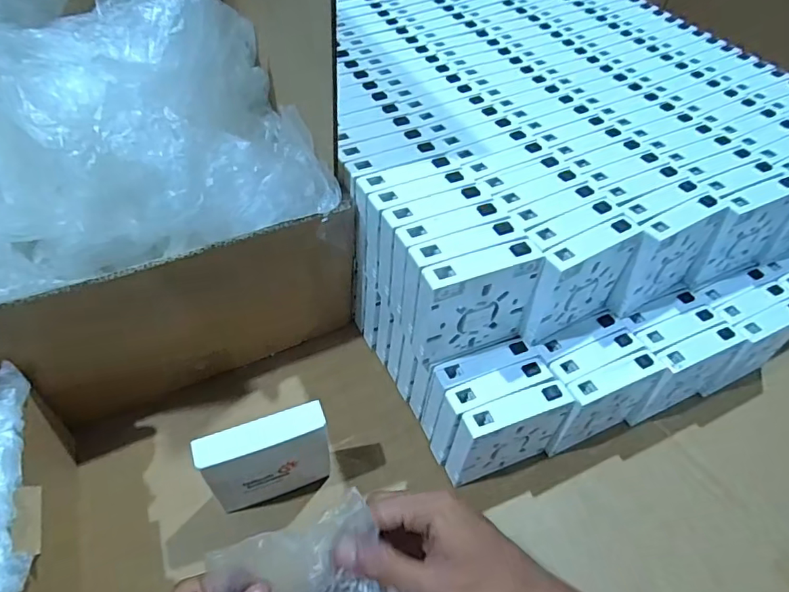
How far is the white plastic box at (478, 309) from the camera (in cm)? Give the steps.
Edge pixels: (414, 312), (540, 273)
Actual span ≈ 9.5 cm
Span in the image = √((540 - 414)² + (312 - 273)²) = 132 px
Focal length ≈ 510 px
Depth = focal length × actual span / span in the image = 510 × 9.5 / 132 = 36.7 cm
